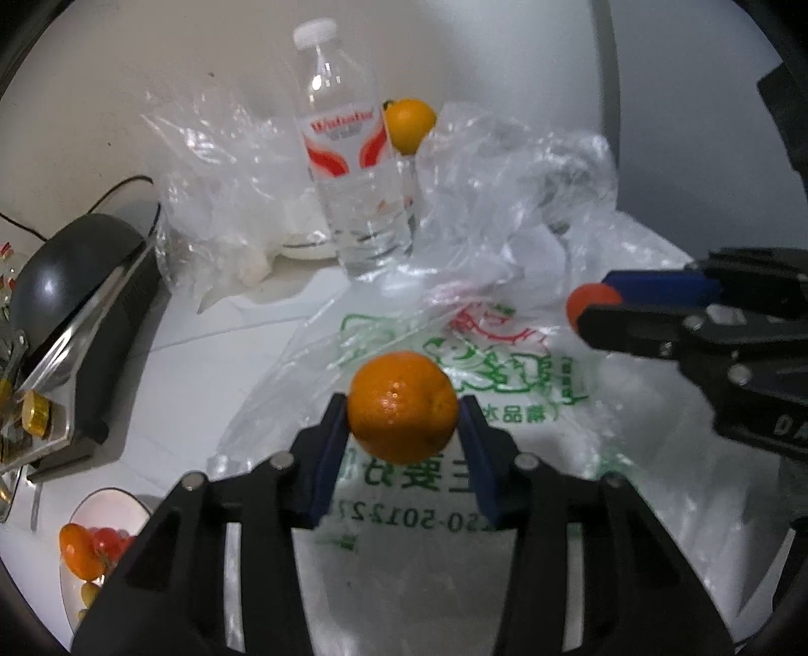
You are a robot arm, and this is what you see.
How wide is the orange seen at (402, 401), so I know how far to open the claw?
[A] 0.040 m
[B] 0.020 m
[A]
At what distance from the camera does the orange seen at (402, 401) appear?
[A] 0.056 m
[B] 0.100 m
[B]
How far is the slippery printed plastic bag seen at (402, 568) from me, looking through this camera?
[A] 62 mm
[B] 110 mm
[B]
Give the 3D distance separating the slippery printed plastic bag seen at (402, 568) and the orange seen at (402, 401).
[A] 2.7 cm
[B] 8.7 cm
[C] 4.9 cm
[B]
